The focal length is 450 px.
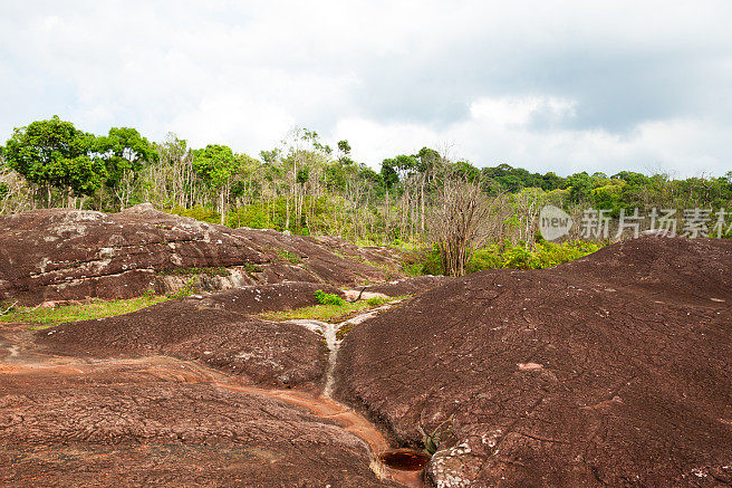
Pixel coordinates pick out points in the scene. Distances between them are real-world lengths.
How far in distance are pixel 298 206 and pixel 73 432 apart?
4463cm

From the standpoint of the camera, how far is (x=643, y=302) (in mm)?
9598

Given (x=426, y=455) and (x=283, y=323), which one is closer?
(x=426, y=455)

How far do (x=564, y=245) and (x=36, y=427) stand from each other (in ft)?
72.6

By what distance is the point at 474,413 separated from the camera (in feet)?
20.8

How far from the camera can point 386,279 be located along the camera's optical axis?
27157 mm

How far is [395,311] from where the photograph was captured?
482 inches

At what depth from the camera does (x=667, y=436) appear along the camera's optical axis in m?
5.47

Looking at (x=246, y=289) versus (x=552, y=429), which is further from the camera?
(x=246, y=289)

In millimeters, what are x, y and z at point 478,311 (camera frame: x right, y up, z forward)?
(2462, -1470, 10151)

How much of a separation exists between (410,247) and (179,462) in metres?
41.0

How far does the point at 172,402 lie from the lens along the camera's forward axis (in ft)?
20.5

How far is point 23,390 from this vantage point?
6.00 meters

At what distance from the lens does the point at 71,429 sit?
16.2ft

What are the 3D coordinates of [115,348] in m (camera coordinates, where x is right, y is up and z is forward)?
(-6.06, -2.53, 10.59)

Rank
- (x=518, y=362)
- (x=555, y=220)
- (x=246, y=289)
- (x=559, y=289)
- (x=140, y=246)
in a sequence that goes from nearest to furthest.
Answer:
(x=518, y=362) → (x=559, y=289) → (x=246, y=289) → (x=140, y=246) → (x=555, y=220)

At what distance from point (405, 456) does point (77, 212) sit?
2157 cm

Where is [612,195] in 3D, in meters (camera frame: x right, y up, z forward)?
(28.53, 5.67, 53.62)

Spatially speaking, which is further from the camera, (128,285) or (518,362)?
(128,285)

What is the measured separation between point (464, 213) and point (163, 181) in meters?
42.8

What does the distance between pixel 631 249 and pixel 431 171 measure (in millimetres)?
41849

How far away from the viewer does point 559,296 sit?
32.5 ft

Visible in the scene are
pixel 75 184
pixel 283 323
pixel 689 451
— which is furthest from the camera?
pixel 75 184
